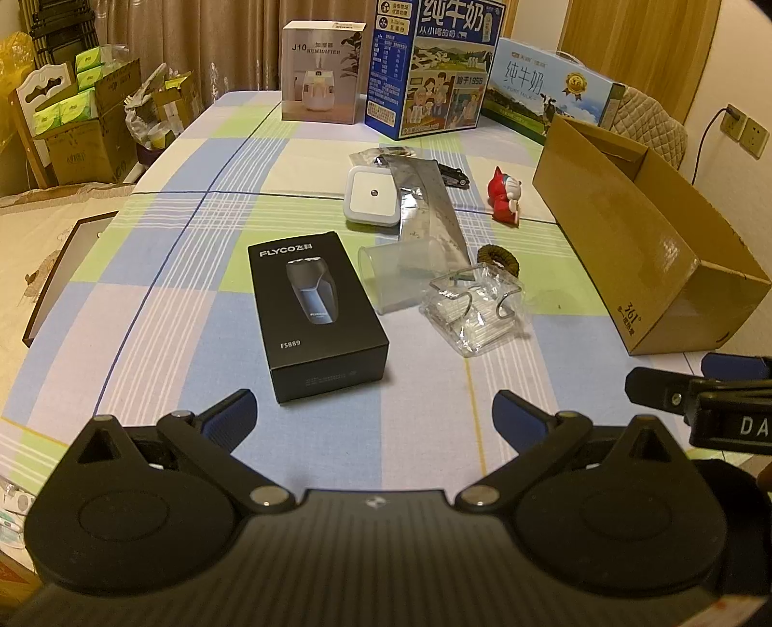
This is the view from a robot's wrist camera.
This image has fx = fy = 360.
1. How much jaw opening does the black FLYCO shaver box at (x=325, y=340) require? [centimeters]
7.8 centimeters
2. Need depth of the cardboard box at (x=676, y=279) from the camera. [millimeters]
It's roughly 239 millimeters from the lens.
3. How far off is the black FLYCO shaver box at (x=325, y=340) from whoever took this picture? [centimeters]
23.0 centimeters or so.
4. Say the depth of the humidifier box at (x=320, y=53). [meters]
Looks like 0.486 meters.
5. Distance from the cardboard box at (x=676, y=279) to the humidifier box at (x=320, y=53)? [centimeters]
The distance is about 59.0 centimeters.
